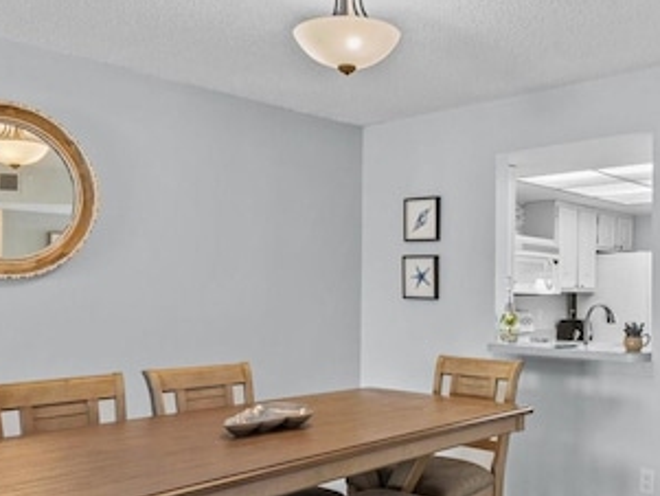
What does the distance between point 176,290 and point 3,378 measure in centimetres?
90

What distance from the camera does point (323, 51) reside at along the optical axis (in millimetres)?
2394

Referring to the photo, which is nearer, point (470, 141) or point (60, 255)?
point (60, 255)

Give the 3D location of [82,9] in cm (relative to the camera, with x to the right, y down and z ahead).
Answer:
(-93, -91, 300)

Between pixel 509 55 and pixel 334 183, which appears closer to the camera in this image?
pixel 509 55

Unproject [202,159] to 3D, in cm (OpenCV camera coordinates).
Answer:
(-65, -46, 402)

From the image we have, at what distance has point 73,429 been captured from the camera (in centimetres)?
247

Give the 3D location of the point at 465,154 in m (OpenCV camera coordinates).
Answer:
(0.80, -0.53, 4.18)

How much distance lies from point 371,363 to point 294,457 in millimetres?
2739

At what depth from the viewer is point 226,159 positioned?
412 cm

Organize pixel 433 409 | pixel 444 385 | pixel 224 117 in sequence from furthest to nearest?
pixel 224 117 → pixel 444 385 → pixel 433 409

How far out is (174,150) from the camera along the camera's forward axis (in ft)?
12.8

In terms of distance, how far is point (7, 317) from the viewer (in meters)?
3.36

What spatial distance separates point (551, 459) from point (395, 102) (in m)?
2.14

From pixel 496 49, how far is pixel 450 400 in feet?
5.07

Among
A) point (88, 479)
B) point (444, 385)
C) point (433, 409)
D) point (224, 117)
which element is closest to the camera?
point (88, 479)

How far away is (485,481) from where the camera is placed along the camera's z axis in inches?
110

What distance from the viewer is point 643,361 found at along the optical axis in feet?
10.7

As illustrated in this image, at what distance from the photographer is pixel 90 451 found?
2119 millimetres

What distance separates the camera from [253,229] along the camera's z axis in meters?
4.21

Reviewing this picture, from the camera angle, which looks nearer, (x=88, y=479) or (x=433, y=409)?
(x=88, y=479)

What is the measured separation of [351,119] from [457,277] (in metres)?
1.21

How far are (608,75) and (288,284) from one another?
211cm
